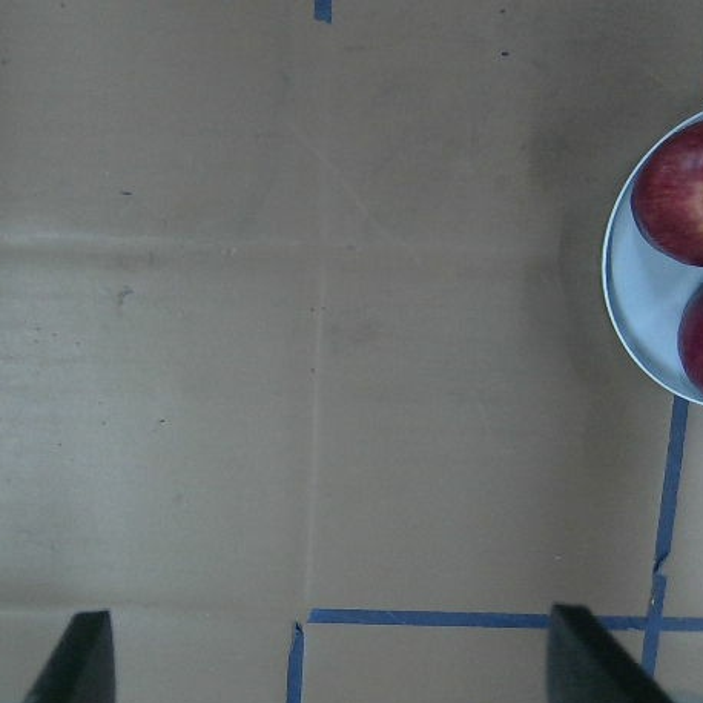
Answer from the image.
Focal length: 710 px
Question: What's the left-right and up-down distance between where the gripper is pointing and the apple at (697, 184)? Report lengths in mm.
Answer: right 200 mm, then up 130 mm

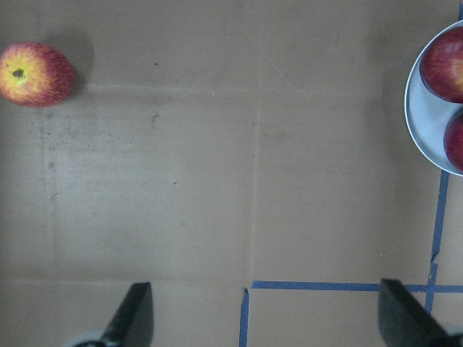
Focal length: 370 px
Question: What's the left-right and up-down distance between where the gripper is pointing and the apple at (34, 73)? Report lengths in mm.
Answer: left 212 mm, then up 118 mm

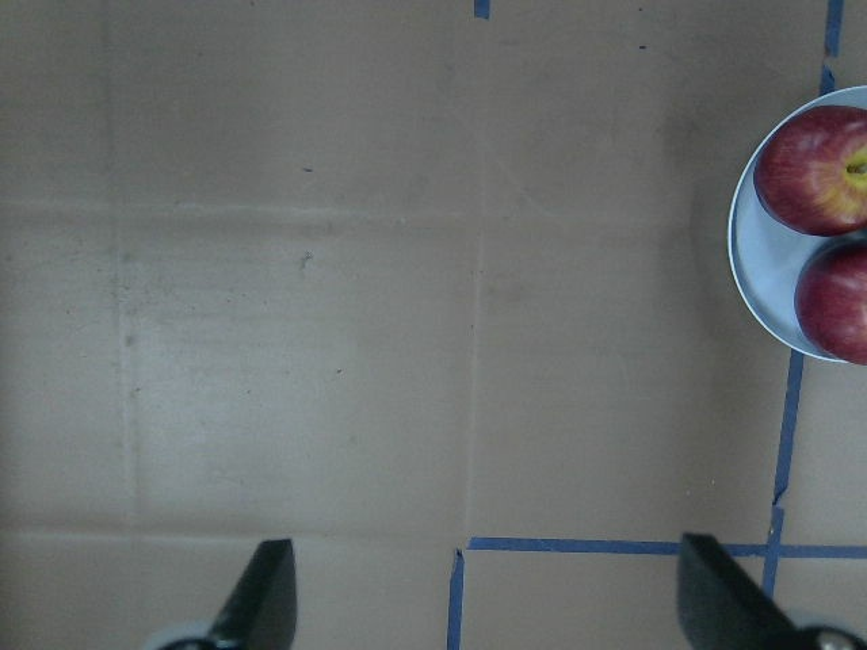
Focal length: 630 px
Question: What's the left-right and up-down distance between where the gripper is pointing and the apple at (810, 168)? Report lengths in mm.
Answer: right 200 mm, then up 127 mm

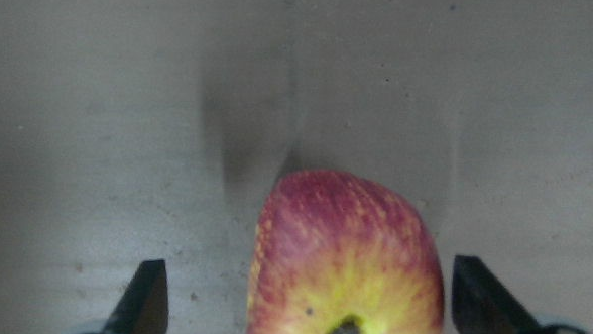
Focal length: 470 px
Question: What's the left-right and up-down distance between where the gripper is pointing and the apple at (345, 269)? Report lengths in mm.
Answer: right 8 mm, then up 17 mm

